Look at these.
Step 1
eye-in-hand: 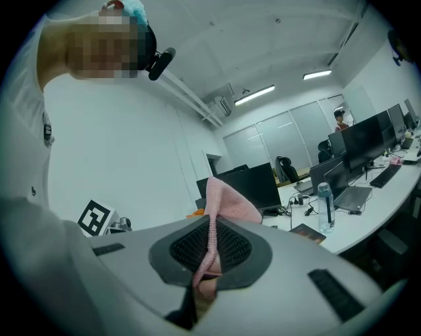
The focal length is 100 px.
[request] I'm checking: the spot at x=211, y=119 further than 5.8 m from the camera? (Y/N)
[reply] N
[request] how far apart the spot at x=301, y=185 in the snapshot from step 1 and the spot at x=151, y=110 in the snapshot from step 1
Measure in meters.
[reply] Approximately 2.28 m
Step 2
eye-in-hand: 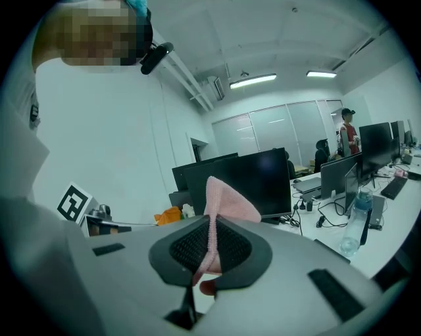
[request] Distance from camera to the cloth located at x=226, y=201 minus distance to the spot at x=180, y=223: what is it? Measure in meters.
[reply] Approximately 0.03 m
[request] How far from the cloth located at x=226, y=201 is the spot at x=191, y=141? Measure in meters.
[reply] Approximately 2.34 m
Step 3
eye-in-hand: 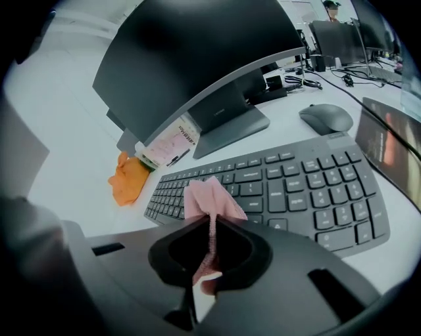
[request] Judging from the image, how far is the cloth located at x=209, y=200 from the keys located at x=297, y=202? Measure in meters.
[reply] Approximately 0.09 m
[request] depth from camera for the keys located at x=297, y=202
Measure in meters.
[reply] Approximately 0.07 m
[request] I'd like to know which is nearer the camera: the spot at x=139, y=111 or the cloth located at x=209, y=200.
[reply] The cloth located at x=209, y=200
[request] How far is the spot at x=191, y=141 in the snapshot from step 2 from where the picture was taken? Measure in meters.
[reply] Approximately 2.30 m
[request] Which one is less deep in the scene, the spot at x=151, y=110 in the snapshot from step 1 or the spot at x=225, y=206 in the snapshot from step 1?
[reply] The spot at x=225, y=206 in the snapshot from step 1
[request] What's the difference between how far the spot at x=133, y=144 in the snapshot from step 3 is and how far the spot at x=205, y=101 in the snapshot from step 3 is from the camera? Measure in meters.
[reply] Approximately 0.19 m
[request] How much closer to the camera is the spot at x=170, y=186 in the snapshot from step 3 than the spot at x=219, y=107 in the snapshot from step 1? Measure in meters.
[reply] 2.46 m
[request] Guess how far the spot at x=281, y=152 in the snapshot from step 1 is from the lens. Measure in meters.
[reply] Approximately 2.61 m
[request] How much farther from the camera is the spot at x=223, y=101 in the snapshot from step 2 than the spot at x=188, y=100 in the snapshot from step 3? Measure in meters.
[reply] 2.56 m
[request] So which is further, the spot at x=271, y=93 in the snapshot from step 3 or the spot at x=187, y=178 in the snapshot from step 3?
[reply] The spot at x=271, y=93 in the snapshot from step 3
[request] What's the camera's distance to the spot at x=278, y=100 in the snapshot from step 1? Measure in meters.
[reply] Approximately 2.49 m
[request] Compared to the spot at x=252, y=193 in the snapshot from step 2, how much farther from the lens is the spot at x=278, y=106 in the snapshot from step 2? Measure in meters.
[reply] Approximately 1.89 m
